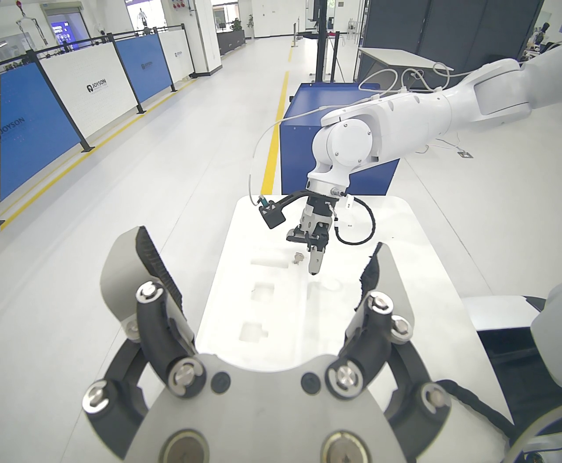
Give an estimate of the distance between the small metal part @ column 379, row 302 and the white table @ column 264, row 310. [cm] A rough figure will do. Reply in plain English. The direct distance between the small metal part @ column 379, row 302 and the white table @ column 264, row 310 works out to 40 centimetres.
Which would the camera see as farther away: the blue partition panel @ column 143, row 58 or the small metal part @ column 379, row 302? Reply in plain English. Of the blue partition panel @ column 143, row 58 and the small metal part @ column 379, row 302, the one sitting further away is the blue partition panel.
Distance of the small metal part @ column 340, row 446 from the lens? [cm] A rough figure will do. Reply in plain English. The camera's distance to the small metal part @ column 340, row 446 comes out to 5 centimetres.
